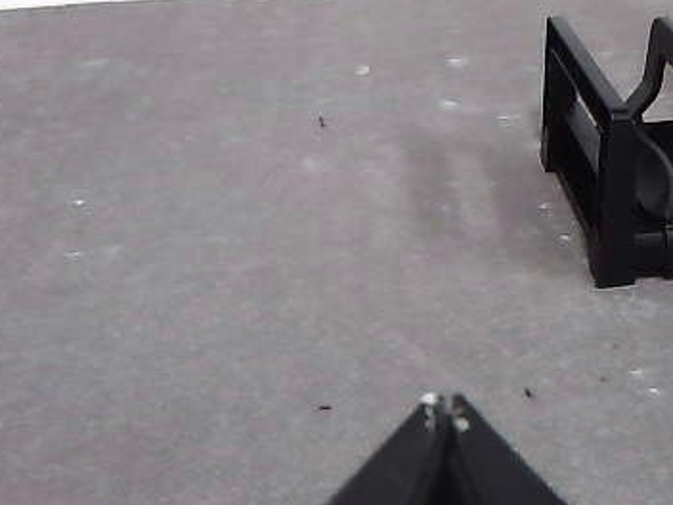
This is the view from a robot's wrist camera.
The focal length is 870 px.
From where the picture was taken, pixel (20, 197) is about 46 cm away.
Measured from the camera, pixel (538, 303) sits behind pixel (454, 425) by 23 cm.
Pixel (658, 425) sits 28 cm from the camera.
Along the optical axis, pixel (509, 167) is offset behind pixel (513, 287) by 9 cm.
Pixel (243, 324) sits 35 cm from the camera.
